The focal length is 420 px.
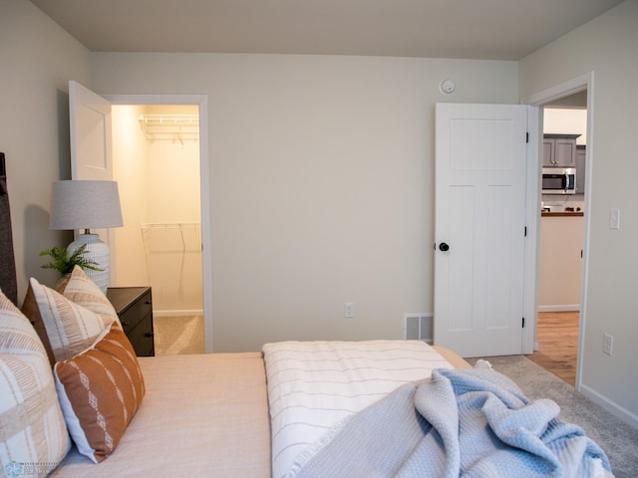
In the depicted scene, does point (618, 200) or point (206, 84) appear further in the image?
point (206, 84)

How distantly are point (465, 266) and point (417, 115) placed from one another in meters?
1.33

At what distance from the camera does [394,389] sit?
1.48m

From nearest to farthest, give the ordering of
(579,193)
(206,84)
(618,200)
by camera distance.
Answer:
(618,200), (206,84), (579,193)

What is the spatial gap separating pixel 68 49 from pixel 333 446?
10.4 ft

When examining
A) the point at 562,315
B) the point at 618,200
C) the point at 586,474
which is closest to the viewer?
the point at 586,474

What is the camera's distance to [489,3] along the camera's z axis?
2.51m

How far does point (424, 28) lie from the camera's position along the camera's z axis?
2.88 metres

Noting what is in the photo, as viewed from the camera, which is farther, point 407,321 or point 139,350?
point 407,321

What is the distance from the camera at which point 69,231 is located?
2.98m

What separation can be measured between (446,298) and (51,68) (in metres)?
3.30

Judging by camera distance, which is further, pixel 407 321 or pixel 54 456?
pixel 407 321

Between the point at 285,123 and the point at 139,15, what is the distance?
49.2 inches

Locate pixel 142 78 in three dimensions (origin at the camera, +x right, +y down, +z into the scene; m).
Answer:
(-1.40, -1.28, 3.32)

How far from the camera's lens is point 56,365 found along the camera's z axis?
121 cm

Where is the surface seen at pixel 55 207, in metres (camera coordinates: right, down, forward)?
(-1.47, -0.18, 2.33)

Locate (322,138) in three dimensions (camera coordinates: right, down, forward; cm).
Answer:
(3, -83, 344)

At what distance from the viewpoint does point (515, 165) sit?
346 centimetres

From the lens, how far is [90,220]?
233cm

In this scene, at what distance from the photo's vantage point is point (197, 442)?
1266 mm

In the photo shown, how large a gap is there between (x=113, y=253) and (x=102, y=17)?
1.68m

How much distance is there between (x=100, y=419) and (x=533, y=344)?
11.5 feet

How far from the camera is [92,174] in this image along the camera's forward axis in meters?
2.93
